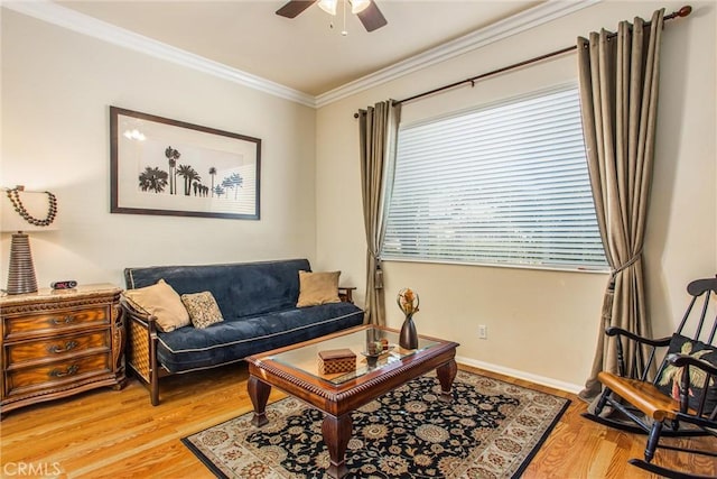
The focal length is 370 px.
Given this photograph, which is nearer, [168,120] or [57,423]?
[57,423]

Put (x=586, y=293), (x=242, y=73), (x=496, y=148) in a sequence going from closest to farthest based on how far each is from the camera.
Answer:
(x=586, y=293) < (x=496, y=148) < (x=242, y=73)

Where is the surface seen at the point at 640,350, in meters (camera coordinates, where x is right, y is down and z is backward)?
(1.79, 0.71, -2.33)

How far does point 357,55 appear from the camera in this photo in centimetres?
357

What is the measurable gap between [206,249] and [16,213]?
1515mm

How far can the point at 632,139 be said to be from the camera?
93.0 inches

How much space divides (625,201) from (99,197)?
3966 mm

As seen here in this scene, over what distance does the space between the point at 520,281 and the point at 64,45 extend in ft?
13.4

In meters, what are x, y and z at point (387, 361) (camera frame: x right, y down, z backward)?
(0.17, 0.73, -2.20)

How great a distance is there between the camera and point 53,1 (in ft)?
8.91

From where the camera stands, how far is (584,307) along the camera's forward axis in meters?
2.70

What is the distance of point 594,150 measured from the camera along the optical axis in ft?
8.31

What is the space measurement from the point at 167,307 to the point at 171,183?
4.20 feet

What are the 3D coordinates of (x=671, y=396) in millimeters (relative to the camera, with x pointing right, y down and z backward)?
(1706, 855, -1998)

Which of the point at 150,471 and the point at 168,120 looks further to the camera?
the point at 168,120

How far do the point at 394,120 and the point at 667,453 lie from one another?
3259 millimetres

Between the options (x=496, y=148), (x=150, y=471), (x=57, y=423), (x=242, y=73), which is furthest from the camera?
(x=242, y=73)

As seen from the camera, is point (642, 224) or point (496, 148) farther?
point (496, 148)

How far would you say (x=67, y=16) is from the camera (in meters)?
2.84

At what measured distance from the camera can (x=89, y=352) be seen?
8.64 feet

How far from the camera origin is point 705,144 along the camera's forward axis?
88.2 inches

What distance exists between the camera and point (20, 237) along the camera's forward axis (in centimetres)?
256

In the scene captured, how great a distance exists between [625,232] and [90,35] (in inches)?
169
